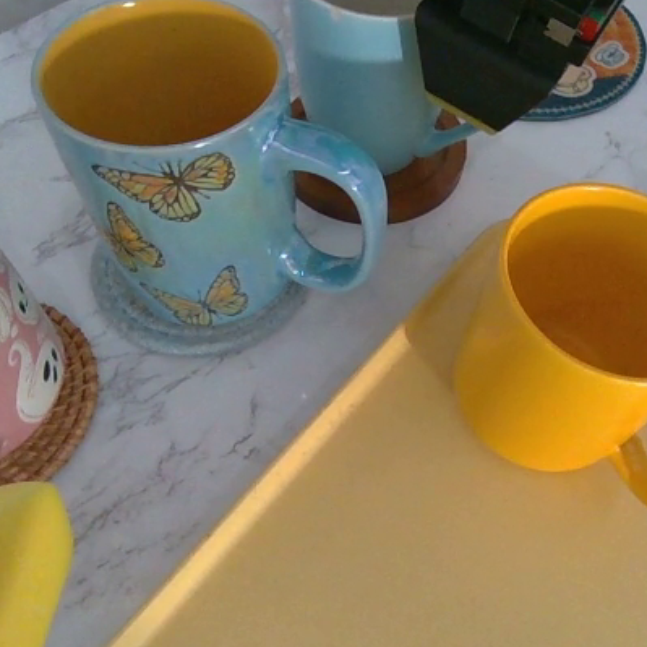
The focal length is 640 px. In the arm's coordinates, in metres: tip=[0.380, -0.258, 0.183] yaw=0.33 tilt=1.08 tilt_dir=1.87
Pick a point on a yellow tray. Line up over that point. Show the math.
Yellow tray: pixel (399, 569)
Going straight down, the gripper lands at: (357, 642)
Offset right in the picture: about 0.016 m
Offset up in the picture: about 0.025 m
Picture right, in the arm's axes = (cos(yaw), sin(yaw)) = (cos(0.33), sin(0.33)) = (0.946, 0.324)
Picture up, in the arm's axes = (-sin(yaw), cos(yaw)) = (-0.324, 0.946)
Move = offset right * picture right + offset up * picture up = 0.016 * (0.946, 0.324) + 0.025 * (-0.324, 0.946) = (0.007, 0.029) m
Goal = tip + move = (0.380, -0.258) + (0.007, 0.029) = (0.387, -0.229) m
Length of the move = sqrt(0.007^2 + 0.029^2) = 0.030 m
Lined up before the move (within 0.02 m)? 0.030 >= 0.02, so no
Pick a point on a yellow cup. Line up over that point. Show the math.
Yellow cup: pixel (604, 313)
Going straight down, the gripper lands at: (357, 642)
Offset right in the picture: about 0.102 m
Offset up in the picture: about 0.127 m
Picture right, in the arm's axes = (cos(yaw), sin(yaw)) = (cos(0.33), sin(0.33)) = (0.946, 0.324)
Picture up, in the arm's axes = (-sin(yaw), cos(yaw)) = (-0.324, 0.946)
Move = offset right * picture right + offset up * picture up = 0.102 * (0.946, 0.324) + 0.127 * (-0.324, 0.946) = (0.055, 0.153) m
Goal = tip + move = (0.380, -0.258) + (0.055, 0.153) = (0.435, -0.105) m
Length of the move = sqrt(0.055^2 + 0.153^2) = 0.163 m
Lined up before the move (within 0.02 m)? 0.163 >= 0.02, so no
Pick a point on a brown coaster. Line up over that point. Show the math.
Brown coaster: pixel (417, 188)
Going straight down, the gripper lands at: (357, 642)
Offset right in the picture: about 0.025 m
Offset up in the picture: about 0.223 m
Picture right, in the arm's axes = (cos(yaw), sin(yaw)) = (cos(0.33), sin(0.33)) = (0.946, 0.324)
Picture up, in the arm's axes = (-sin(yaw), cos(yaw)) = (-0.324, 0.946)
Move = offset right * picture right + offset up * picture up = 0.025 * (0.946, 0.324) + 0.223 * (-0.324, 0.946) = (-0.049, 0.219) m
Goal = tip + move = (0.380, -0.258) + (-0.049, 0.219) = (0.331, -0.039) m
Length of the move = sqrt((-0.049)^2 + 0.219^2) = 0.224 m
Lined up before the move (within 0.02 m)? 0.224 >= 0.02, so no
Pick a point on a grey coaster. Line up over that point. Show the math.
Grey coaster: pixel (132, 318)
Going straight down, the gripper lands at: (357, 642)
Offset right in the picture: about -0.111 m
Offset up in the picture: about 0.133 m
Picture right, in the arm's axes = (cos(yaw), sin(yaw)) = (cos(0.33), sin(0.33)) = (0.946, 0.324)
Picture up, in the arm's axes = (-sin(yaw), cos(yaw)) = (-0.324, 0.946)
Move = offset right * picture right + offset up * picture up = -0.111 * (0.946, 0.324) + 0.133 * (-0.324, 0.946) = (-0.148, 0.090) m
Goal = tip + move = (0.380, -0.258) + (-0.148, 0.090) = (0.232, -0.168) m
Length of the move = sqrt((-0.148)^2 + 0.090^2) = 0.173 m
Lined up before the move (within 0.02 m)? 0.173 >= 0.02, so no
